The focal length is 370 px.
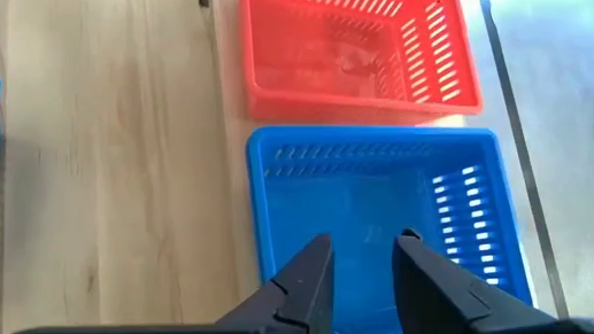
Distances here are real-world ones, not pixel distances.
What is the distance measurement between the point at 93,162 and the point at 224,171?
79mm

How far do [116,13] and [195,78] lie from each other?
0.214 ft

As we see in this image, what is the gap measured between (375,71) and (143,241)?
0.23 meters

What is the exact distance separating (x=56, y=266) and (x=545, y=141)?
2023 mm

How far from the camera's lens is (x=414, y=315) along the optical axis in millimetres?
82

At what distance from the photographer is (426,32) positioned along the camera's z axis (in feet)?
1.06

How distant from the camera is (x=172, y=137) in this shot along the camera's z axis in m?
0.26

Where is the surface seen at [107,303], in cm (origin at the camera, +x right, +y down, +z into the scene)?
(-11.0, 8.0, 22.2)

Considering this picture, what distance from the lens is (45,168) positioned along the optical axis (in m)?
0.23

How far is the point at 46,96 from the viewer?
0.24 metres

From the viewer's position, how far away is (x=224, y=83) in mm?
282

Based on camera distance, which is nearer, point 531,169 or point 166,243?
point 166,243

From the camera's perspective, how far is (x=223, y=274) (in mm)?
248

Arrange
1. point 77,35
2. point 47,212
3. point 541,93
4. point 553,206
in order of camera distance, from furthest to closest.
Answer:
point 541,93
point 553,206
point 77,35
point 47,212

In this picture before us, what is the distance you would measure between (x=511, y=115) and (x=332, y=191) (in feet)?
5.63

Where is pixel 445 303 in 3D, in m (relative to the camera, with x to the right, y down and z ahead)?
(0.027, 0.025, 0.066)

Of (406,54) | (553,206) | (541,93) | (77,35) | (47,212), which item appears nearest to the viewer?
(47,212)

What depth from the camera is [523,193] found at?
1571 millimetres

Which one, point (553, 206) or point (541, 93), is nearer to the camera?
point (553, 206)

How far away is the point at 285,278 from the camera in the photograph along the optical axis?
74mm

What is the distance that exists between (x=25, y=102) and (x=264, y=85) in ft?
0.48

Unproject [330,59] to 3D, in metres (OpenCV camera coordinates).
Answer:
(0.029, -0.091, 0.317)

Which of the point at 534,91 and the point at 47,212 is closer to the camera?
the point at 47,212
